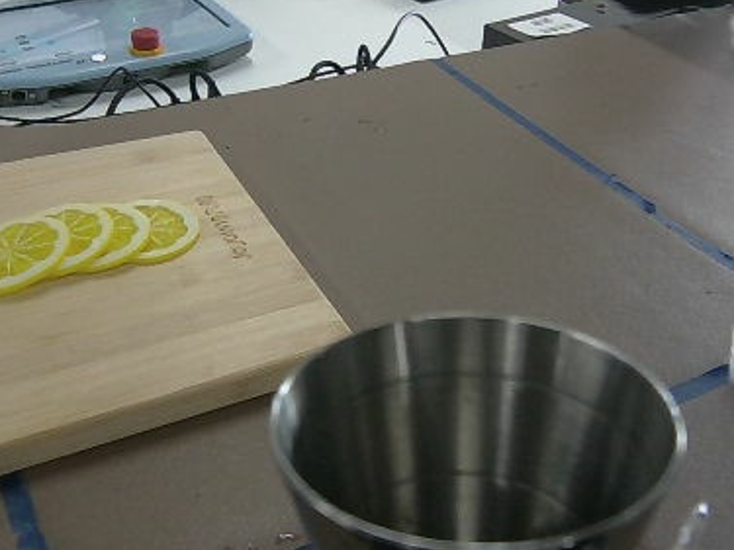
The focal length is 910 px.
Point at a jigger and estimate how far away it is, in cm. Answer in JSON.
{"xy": [478, 464], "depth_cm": 15.5}
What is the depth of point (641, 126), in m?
0.684
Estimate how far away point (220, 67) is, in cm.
98.4
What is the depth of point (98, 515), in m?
0.357
